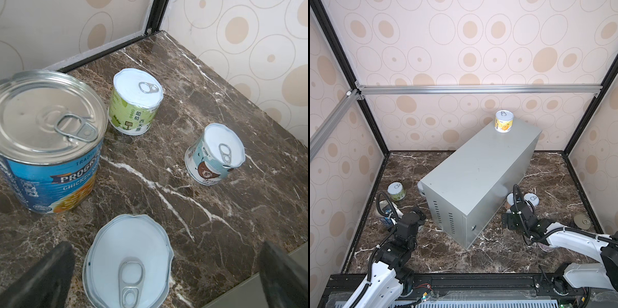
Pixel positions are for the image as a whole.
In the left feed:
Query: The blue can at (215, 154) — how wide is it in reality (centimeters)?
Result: 6.5 centimeters
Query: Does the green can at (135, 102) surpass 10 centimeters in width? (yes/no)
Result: no
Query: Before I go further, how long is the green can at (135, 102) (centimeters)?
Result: 9.5 centimeters
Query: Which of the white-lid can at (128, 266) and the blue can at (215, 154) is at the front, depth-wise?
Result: the white-lid can
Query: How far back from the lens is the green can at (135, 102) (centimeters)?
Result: 25.6 centimeters
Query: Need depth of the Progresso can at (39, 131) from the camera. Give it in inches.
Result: 5.3 inches
